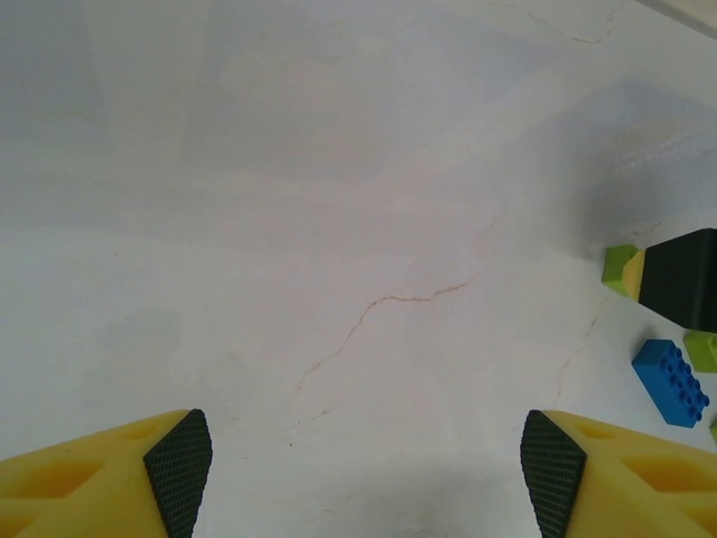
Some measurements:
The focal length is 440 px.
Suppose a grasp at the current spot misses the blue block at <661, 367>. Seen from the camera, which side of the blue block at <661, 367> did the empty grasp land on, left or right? left
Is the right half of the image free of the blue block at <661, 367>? no
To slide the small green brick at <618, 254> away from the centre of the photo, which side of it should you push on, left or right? left
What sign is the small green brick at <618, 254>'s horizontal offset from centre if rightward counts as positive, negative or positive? positive
